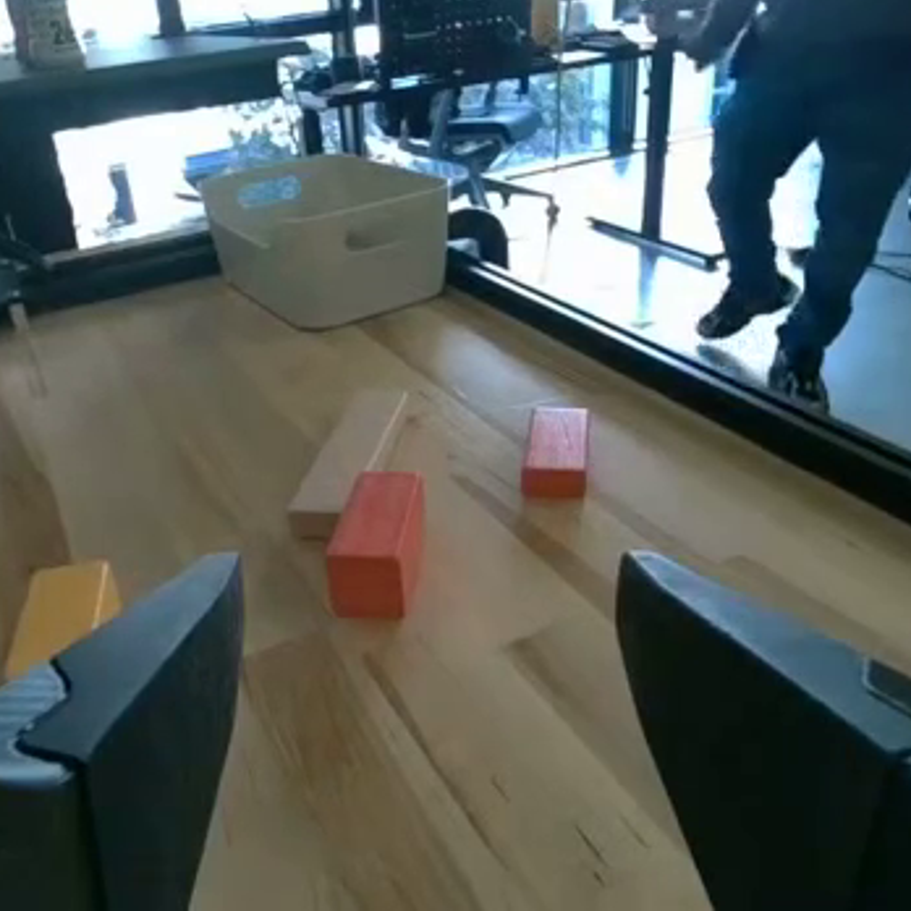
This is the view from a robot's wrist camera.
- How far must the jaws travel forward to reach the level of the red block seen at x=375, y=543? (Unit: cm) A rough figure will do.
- 20 centimetres in the pointing direction.
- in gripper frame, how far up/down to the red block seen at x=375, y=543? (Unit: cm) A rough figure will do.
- The gripper should go 10 centimetres down.
